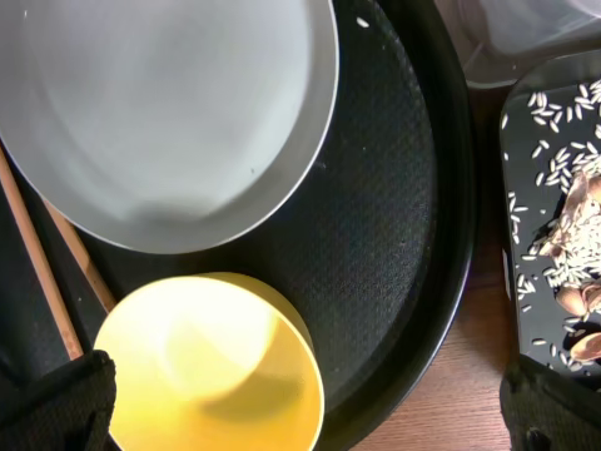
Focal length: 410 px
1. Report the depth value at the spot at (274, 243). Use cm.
Approximately 22.8 centimeters.
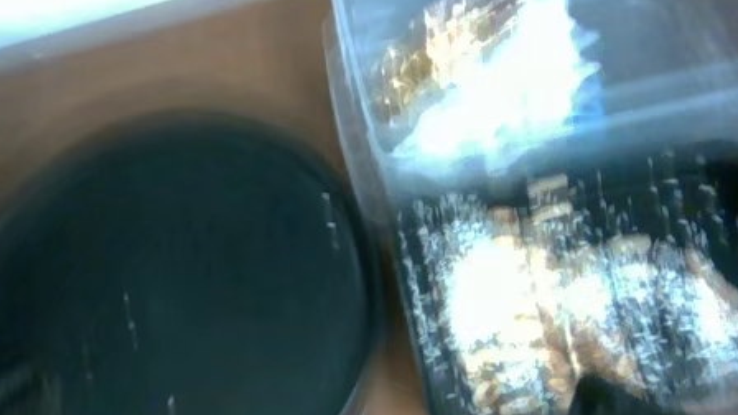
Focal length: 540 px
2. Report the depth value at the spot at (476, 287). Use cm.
Approximately 41.8 centimeters.
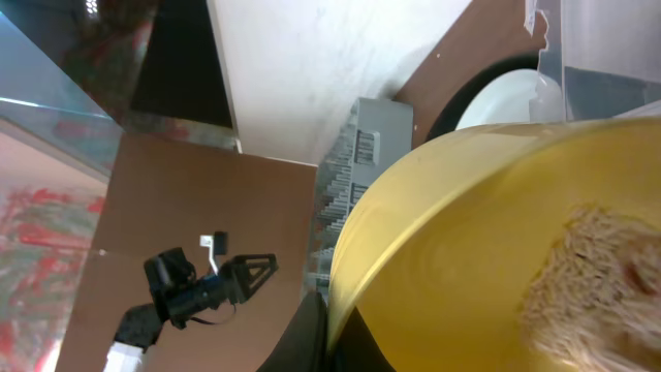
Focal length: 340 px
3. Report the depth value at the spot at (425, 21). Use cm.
Approximately 50.2 centimeters.
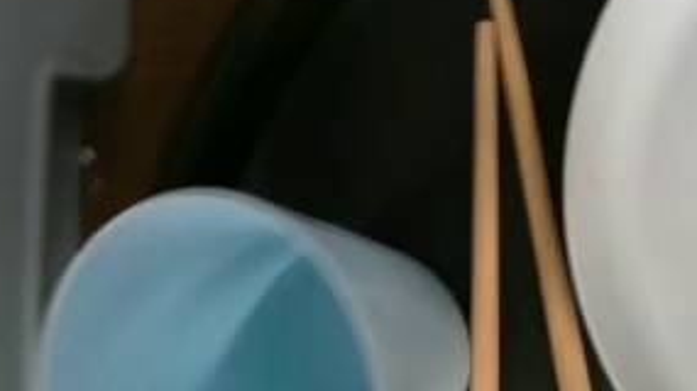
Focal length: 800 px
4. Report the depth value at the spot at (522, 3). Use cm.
Approximately 20.9 centimeters.
